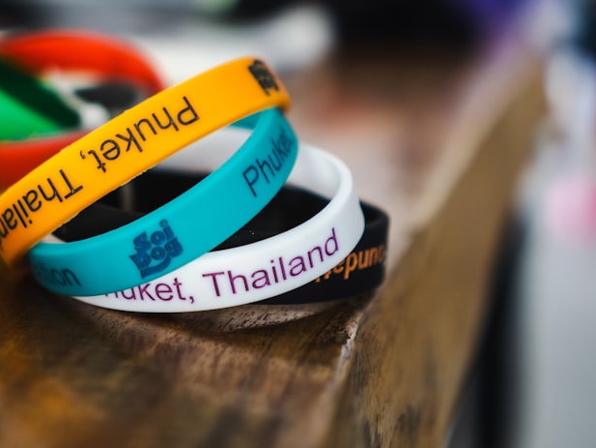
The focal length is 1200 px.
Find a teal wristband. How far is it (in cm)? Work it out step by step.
Location: (175, 219)
Edges: (51, 290), (297, 149)
Apparent span = √((297 − 51)² + (290 − 149)²) = 284 px
Physical span ≈ 5.1 cm
Depth = focal length × physical span ÷ apparent span = 1200 × 5.1 ÷ 284 = 21.5 cm
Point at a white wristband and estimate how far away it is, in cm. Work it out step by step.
Location: (261, 255)
Edges: (96, 305), (354, 189)
Apparent span = √((354 − 96)² + (305 − 189)²) = 283 px
Physical span ≈ 5.1 cm
Depth = focal length × physical span ÷ apparent span = 1200 × 5.1 ÷ 283 = 21.6 cm
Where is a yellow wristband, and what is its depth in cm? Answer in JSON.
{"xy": [127, 151], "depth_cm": 21.8}
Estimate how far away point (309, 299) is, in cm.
22.1
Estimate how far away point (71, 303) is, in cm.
22.6
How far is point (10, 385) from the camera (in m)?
0.194
